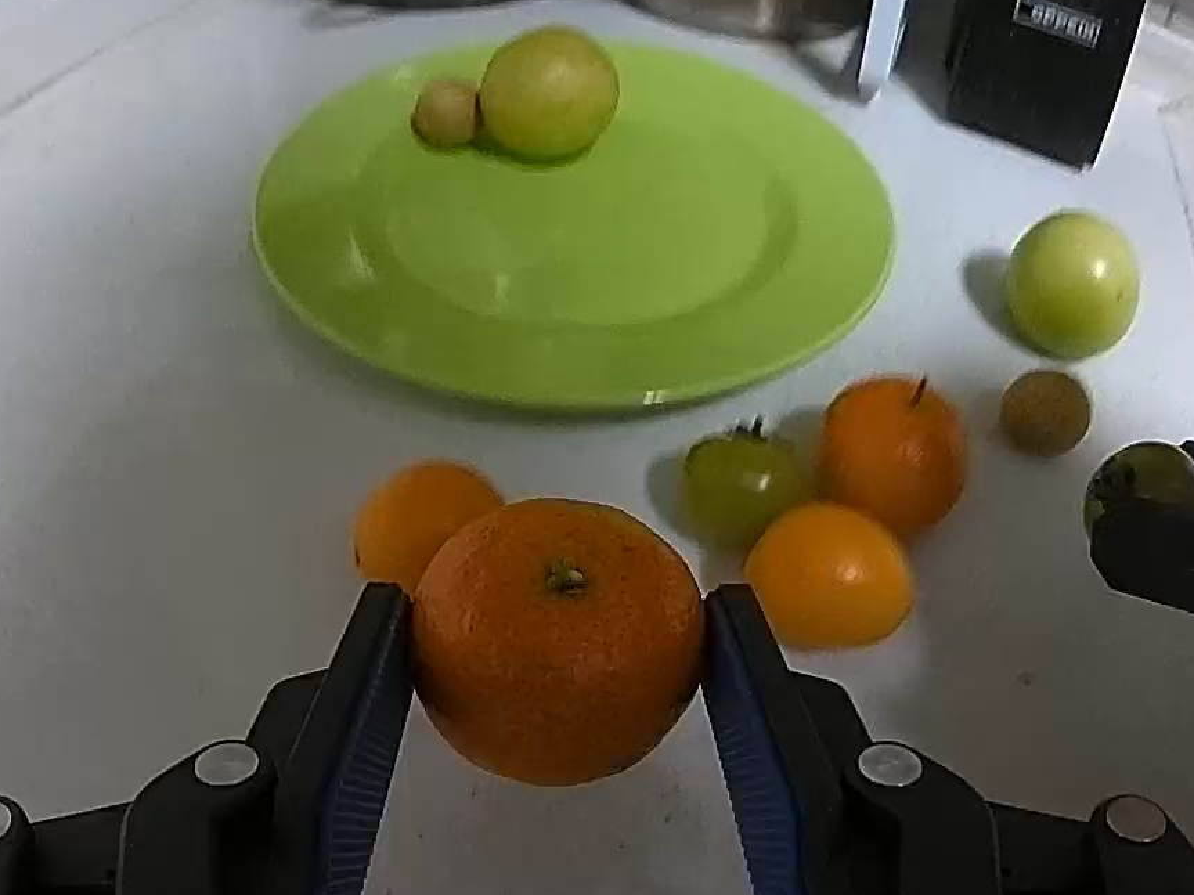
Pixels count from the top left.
Were the green tomato @ (1068,282) swapped with the large orange @ (554,620), would the green tomato @ (1068,282) move toward the left side of the frame?
yes
Would tapping the black knife block @ (1046,26) from the left move it closer to the middle of the image?
no
In image pixel coordinates, with x growing rightward, does the large orange @ (554,620) have a larger x value than the black knife block @ (1046,26)?
no
By the rule that equal-sized things look smaller with distance, which of two equal-sized objects at these positions would seem largest, the black knife block @ (1046,26) or the large orange @ (554,620)?
the large orange
